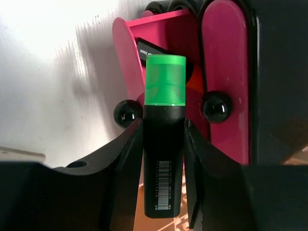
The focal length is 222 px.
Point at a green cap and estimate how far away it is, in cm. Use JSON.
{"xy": [165, 81], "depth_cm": 13.8}
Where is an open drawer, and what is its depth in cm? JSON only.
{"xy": [162, 39], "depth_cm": 23.7}
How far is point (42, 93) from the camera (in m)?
0.253
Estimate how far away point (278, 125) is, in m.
0.203
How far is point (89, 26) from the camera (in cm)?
26.3
